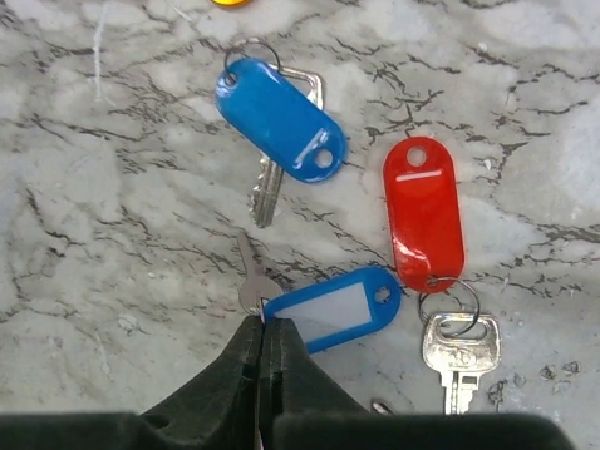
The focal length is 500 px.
Q1. Which direction should the blue-tagged key @ <260, 103> be nudged, left or right, to bring it sideways toward the red-tagged key @ <419, 168> in the picture?
A1. Right.

Q2. To separate the bare silver key @ <461, 360> from the blue-tagged key @ <260, 103> by inserting the gripper between them, on which side of the blue-tagged key @ <260, 103> does it enter in the image, right or left?
A2. Right.

Q3. Turn the image a quarter turn anticlockwise: which of the red-tagged key @ <419, 168> or the bare silver key @ <461, 360> is then nearer the right-hand edge?
A3. The bare silver key.

Q4. For the bare silver key @ <461, 360> to come late in a sideways sweep across the picture, which side should the sweep start on, left or right?
A4. Left.

Q5. Measuring distance in pixels from the image's bottom edge, which of the bare silver key @ <461, 360> or the red-tagged key @ <419, 168> is farther?
A5. The red-tagged key.

